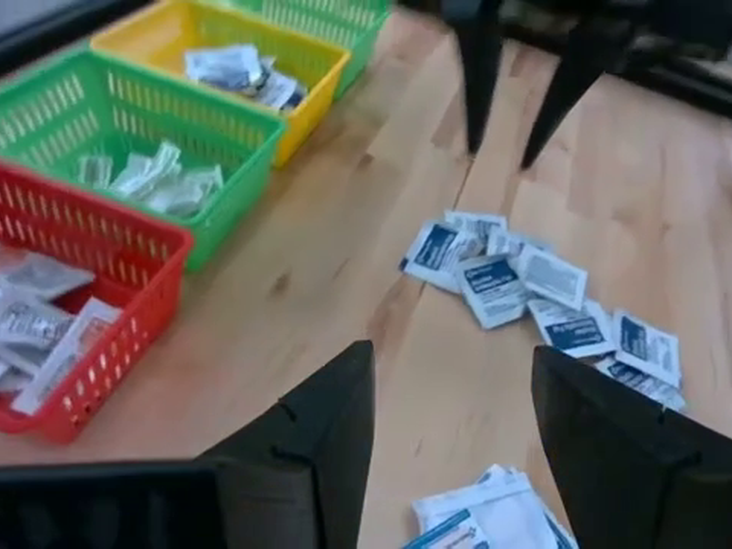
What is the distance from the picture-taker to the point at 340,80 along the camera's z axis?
1.413 feet

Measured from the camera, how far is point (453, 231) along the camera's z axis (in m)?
0.364

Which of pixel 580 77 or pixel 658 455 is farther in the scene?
pixel 580 77

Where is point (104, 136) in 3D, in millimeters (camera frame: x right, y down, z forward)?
(-187, -100, 375)

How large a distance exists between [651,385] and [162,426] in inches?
11.21

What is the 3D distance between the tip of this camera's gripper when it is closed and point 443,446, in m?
0.170

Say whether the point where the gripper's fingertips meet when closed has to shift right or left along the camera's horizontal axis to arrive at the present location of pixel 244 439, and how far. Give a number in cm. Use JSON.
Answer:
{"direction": "left", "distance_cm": 3.7}

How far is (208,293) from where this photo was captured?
1.000ft

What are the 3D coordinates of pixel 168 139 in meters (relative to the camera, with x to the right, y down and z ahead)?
(-0.139, -0.096, 0.366)

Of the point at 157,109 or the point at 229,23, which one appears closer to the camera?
the point at 157,109

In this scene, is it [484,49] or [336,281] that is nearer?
[484,49]

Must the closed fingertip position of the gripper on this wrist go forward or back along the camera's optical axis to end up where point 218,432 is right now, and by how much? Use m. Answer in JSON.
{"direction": "forward", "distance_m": 0.144}

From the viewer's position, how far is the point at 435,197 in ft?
1.283

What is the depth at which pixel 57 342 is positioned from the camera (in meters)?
0.259

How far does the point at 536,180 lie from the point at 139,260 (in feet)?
1.042

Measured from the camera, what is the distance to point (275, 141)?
322 mm

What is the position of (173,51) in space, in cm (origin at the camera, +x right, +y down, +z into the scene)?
(-15.7, -18.3, 42.1)

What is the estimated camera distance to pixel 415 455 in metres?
0.255

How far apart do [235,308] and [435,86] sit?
12.95 inches

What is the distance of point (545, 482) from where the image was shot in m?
0.253

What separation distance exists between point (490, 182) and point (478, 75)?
15.5 centimetres

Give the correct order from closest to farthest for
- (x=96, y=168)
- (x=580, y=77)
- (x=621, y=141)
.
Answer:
(x=580, y=77) → (x=96, y=168) → (x=621, y=141)

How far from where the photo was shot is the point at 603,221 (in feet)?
1.319

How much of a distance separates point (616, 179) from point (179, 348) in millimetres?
399

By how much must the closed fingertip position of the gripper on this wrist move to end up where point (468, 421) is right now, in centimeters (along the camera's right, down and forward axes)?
(3.7, 6.2, 16.3)

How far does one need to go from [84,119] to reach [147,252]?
14.9 centimetres

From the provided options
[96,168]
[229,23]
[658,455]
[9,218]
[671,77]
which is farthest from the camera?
[671,77]
